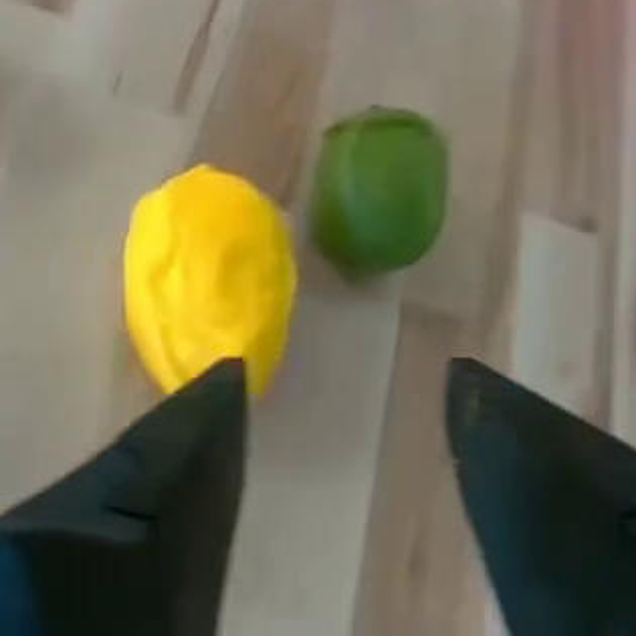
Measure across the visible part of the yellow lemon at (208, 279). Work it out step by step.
Physical size: about 4.5 cm
Endpoints: (123, 278), (295, 282)
Size in pixels = sqrt((295 - 123)^2 + (282 - 278)^2) = 172 px
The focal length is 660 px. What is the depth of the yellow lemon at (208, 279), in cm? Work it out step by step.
Distance from the camera = focal length * physical size / size in pixels = 660 * 4.5 / 172 = 17.3 cm
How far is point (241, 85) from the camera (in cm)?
23.2
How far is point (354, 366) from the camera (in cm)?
21.4
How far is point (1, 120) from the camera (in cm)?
20.4
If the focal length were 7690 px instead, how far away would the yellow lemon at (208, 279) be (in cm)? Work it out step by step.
Distance from the camera = focal length * physical size / size in pixels = 7690 * 4.5 / 172 = 201.2 cm
